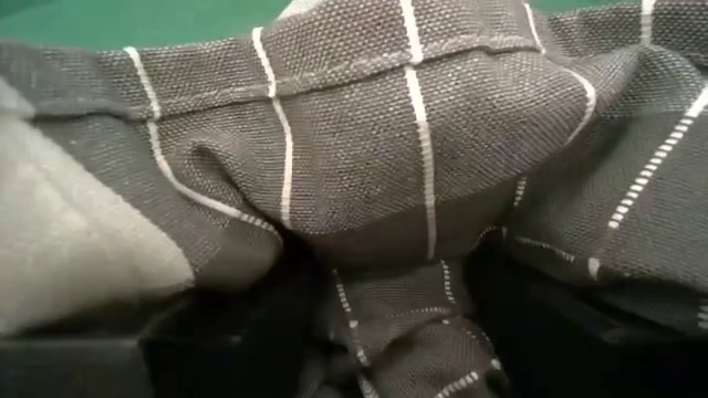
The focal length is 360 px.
<question>Distance, the dark plaid towel at (x=420, y=166) to point (x=663, y=24) in centimeters? A rough figure will do. Digits only.</question>
<answer>5</answer>
<question>Distance, point (x=642, y=87) to point (x=410, y=129) in centimeters? A rough figure will do. Digits only.</question>
<answer>5</answer>
<question>Distance, point (x=642, y=263) to point (x=155, y=268) in centimeters? A rough figure will do. Digits only.</question>
<answer>9</answer>
<question>Distance, point (x=595, y=294) to point (x=467, y=200) in centimeters? A rough figure will do. Digits only.</question>
<answer>3</answer>
<question>Camera distance of the dark plaid towel at (x=420, y=166) in centimeters? A rough figure will do. Digits only.</question>
<answer>7</answer>
<question>how far away is point (x=595, y=294) from the camera in this shot
(Unit: centimeters) A rough figure will do. Digits only.</question>
<answer>7</answer>
<question>Camera distance of point (x=410, y=129) in centimeters? A rough figure will do. Digits only.</question>
<answer>7</answer>
